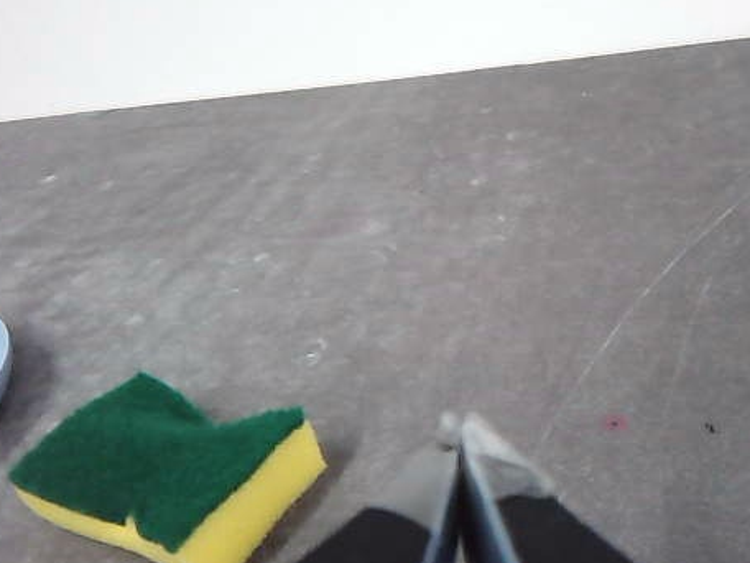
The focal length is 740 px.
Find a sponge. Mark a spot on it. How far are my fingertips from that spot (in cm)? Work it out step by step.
Where the fingertips would meet: at (461, 439), depth ≈ 13.4 cm
Sponge: at (140, 474), depth ≈ 27.8 cm
Ahead = object depth − fingertip depth = 27.8 − 13.4 = 14.4 cm
Right of the fingertips ≈ -12.0 cm
Down from the fingertips ≈ 4.1 cm
Straight-line distance = √(ahead² + right² + down²) = √(14.4² + (-12.0)² + 4.1²) = 19.2 cm
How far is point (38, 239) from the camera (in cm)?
57.0
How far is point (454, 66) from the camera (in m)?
0.779
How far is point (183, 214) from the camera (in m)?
0.568
